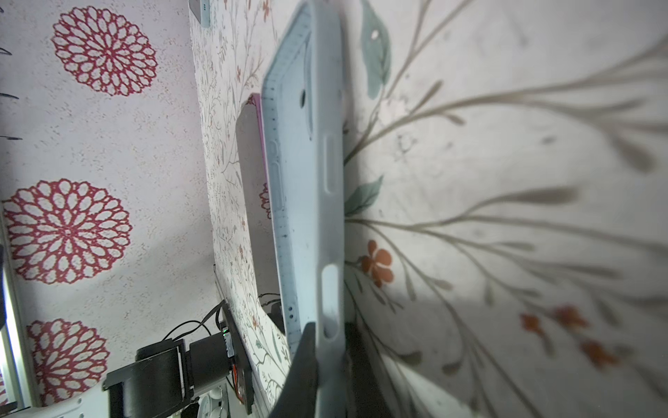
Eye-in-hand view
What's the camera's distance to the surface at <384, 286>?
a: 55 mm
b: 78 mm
b
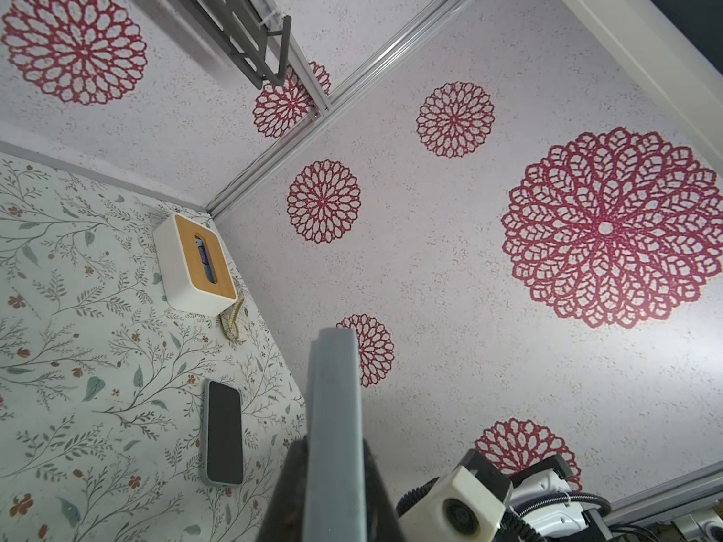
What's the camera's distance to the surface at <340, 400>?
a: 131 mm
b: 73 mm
b
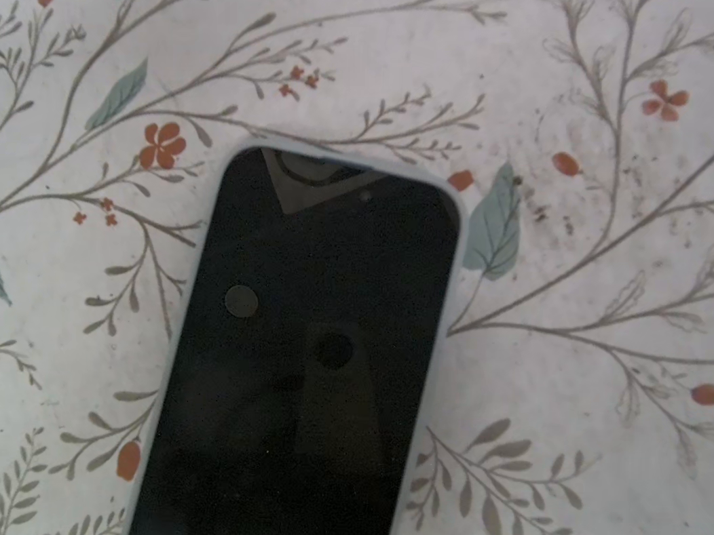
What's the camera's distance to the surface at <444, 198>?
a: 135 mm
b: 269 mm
a
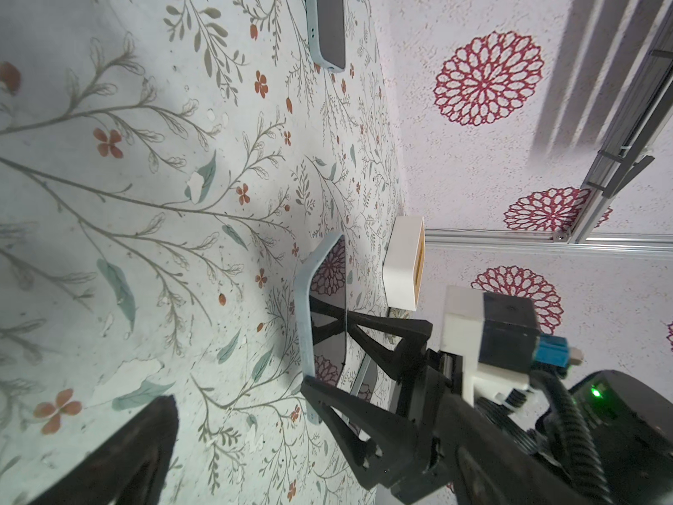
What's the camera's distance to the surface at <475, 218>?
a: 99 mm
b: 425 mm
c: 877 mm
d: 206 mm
c
